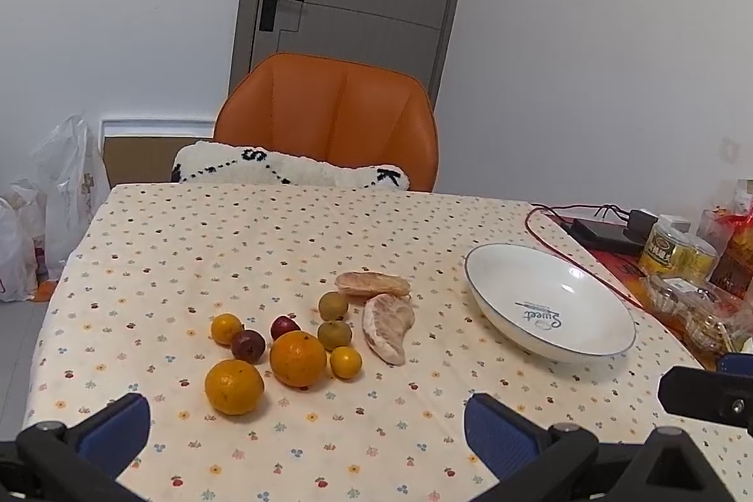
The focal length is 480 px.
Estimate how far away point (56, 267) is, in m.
1.57
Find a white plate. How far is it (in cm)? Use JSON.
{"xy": [556, 311], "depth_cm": 48.9}
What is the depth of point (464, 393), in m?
0.37
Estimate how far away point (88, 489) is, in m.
0.07
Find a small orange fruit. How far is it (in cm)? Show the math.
Location: (296, 354)
Endpoints: (282, 335), (314, 383)
Size in the image = √((314 - 282)² + (383 - 335)²) = 58 px
True size ≈ 4.2 cm
Depth = focal length × true size / size in the image = 480 × 4.2 / 58 = 34.8 cm
